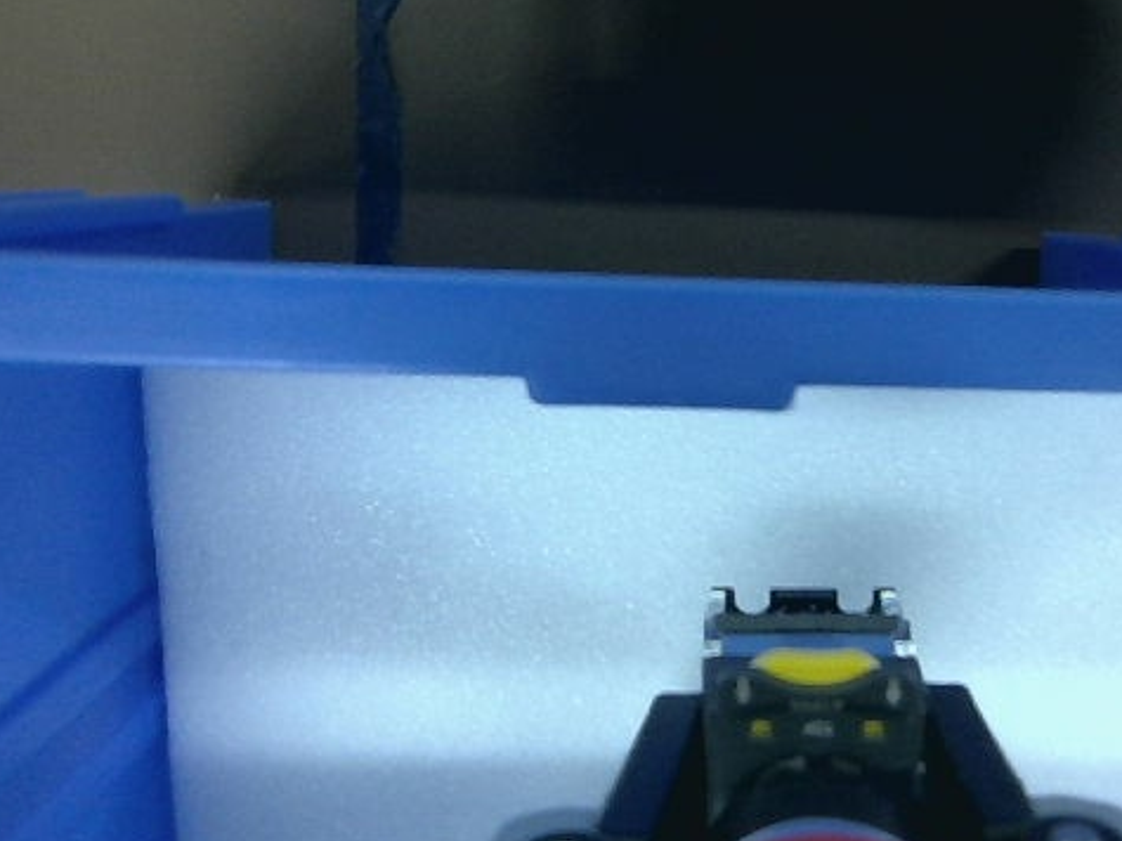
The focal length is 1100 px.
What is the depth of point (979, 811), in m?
0.12
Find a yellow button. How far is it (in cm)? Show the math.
Pixel: (804, 667)
Edge pixels: (754, 667), (877, 667)
Size in the image = 877 - 754 = 123 px
Physical size: about 1.7 cm
Distance = focal length * physical size / size in the image = 1100 * 1.7 / 123 = 15.2 cm
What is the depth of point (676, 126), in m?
0.25
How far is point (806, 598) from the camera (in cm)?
18.0
